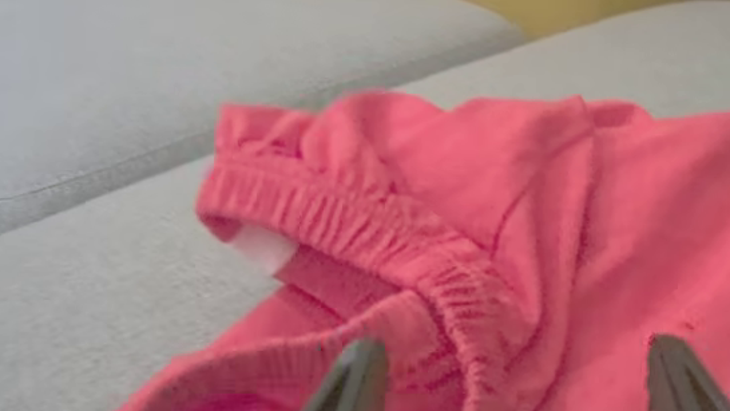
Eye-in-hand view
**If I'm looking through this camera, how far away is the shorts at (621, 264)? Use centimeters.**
In this image, the depth of the shorts at (621, 264) is roughly 17.2 centimeters.

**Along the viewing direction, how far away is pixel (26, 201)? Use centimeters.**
From where the picture was taken, pixel (26, 201) is about 53.3 centimeters away.

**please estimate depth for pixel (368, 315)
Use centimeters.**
Relative to the camera, pixel (368, 315) sits at a depth of 15.7 centimeters.

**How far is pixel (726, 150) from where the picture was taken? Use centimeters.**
Pixel (726, 150) has a depth from the camera of 19.7 centimeters.

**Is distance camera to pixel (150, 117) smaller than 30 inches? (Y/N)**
Y

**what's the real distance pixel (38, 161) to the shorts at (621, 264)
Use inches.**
Going straight from pixel (38, 161) to the shorts at (621, 264) covers 19.3 inches.

